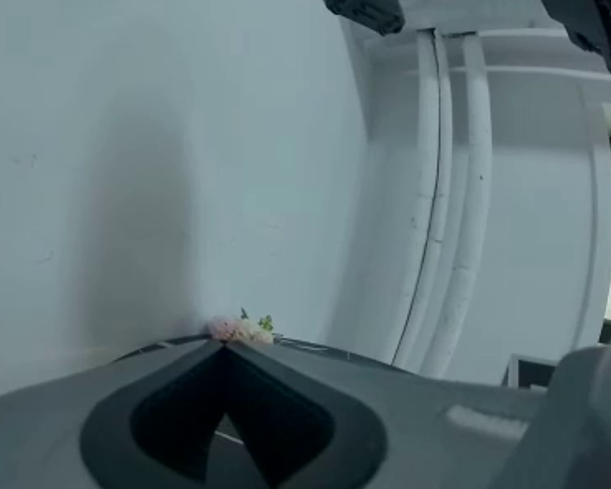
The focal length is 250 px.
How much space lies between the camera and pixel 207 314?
0.514 meters

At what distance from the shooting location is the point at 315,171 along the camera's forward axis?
0.786 metres

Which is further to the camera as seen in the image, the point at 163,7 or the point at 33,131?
the point at 163,7

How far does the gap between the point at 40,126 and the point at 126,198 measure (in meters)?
0.164

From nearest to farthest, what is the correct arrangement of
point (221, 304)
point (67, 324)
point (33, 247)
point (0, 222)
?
point (0, 222)
point (33, 247)
point (67, 324)
point (221, 304)

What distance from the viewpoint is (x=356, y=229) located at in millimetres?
1181

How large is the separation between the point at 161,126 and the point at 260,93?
27.8 centimetres

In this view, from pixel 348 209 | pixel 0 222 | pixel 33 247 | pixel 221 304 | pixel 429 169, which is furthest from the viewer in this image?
pixel 348 209

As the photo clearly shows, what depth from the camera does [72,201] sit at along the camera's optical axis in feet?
0.769

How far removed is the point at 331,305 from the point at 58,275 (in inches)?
41.36

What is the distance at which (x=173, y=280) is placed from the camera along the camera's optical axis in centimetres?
41.8

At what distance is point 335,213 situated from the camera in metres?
0.974

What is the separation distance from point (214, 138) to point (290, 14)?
1.591 ft

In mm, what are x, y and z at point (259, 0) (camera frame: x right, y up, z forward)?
(-65, 586, 440)

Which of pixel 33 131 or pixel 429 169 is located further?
pixel 429 169

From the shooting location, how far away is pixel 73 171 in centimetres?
22.7

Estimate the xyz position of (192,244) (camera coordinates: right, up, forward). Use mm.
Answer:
(-211, -3, 441)

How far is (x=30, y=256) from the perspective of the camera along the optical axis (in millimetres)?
198

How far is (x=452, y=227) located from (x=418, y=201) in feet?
0.487

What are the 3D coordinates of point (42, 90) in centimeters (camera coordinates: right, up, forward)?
(-31.6, 19.5, 15.9)

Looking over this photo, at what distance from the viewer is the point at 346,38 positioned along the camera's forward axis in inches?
34.42

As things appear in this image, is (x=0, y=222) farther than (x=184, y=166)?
No

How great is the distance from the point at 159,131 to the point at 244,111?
0.213 meters
